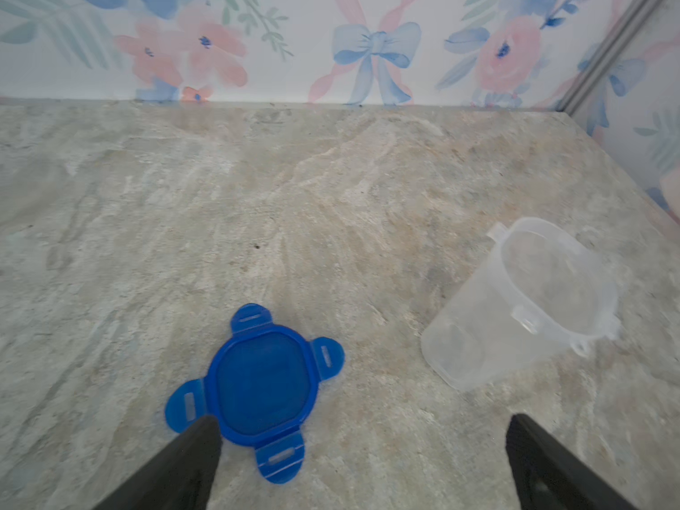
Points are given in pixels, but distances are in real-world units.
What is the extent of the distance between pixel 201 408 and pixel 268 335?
2.58 inches

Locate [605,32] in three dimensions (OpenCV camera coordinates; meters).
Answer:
(0.512, -0.402, 0.537)

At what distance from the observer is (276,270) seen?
11.93 inches

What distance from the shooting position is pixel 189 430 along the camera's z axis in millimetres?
87

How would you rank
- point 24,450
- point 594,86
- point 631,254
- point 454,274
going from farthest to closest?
point 594,86 > point 631,254 > point 454,274 > point 24,450

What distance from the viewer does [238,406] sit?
23.1cm

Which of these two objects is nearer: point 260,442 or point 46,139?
point 260,442

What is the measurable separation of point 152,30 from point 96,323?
0.325 metres

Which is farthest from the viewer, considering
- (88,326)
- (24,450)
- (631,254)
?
(631,254)

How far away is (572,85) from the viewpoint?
614 mm

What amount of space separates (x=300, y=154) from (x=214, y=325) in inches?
8.94

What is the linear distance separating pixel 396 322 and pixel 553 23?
1.928 feet

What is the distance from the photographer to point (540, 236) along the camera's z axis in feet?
0.632

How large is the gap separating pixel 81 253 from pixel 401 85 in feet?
1.600

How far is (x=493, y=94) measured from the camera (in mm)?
580

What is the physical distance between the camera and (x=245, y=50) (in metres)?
0.418

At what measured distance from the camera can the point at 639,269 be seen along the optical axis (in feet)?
1.268

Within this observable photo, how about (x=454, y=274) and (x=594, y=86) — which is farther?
(x=594, y=86)

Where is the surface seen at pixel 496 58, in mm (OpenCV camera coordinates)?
(285, -333, 522)

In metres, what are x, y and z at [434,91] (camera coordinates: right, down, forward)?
(0.174, -0.280, 0.538)

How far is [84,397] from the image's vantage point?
22.7 cm

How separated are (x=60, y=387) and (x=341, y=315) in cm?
20.8

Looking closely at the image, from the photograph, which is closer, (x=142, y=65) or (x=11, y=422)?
(x=11, y=422)
